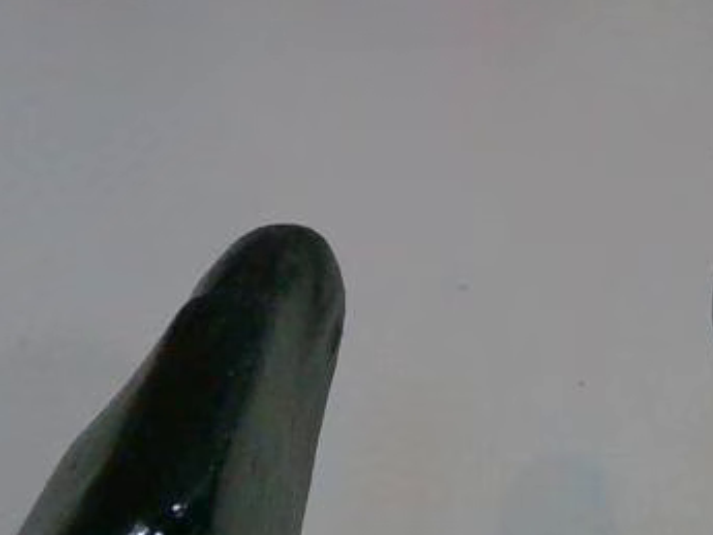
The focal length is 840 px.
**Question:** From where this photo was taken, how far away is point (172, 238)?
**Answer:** Depth: 212 millimeters.

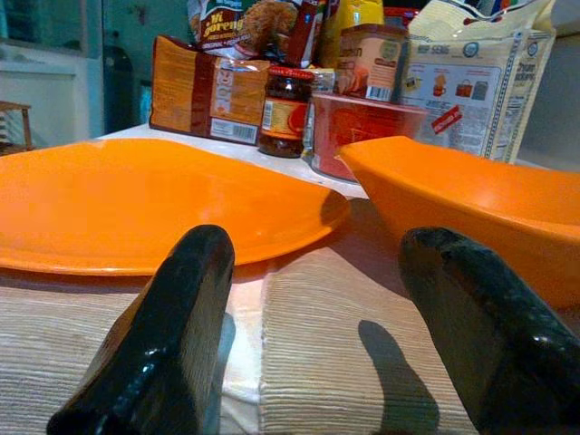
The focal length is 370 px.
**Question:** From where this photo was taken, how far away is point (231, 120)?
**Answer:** Depth: 505 millimeters.

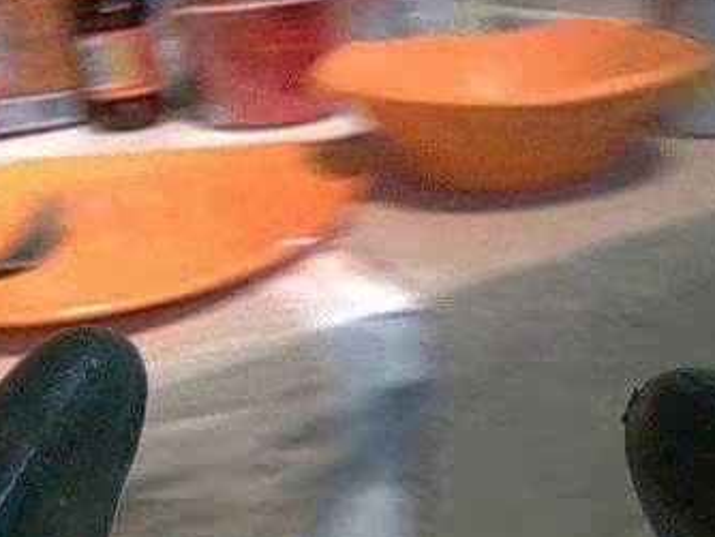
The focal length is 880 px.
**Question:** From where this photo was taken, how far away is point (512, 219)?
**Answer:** Depth: 384 millimeters.

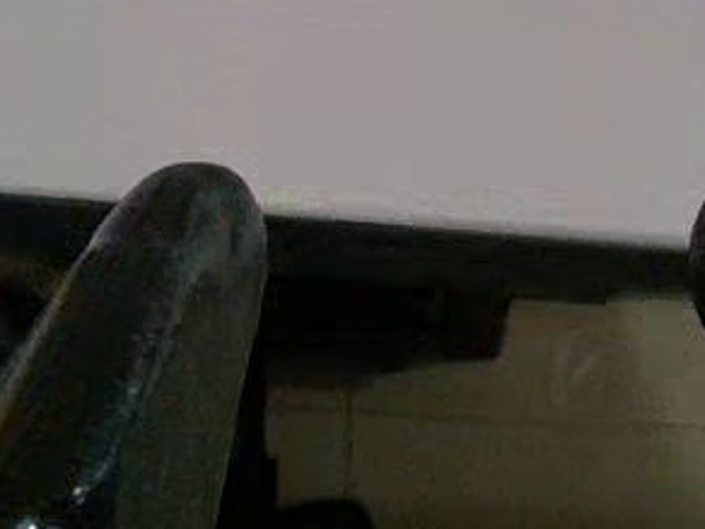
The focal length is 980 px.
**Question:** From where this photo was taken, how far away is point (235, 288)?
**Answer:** Depth: 89 millimeters.

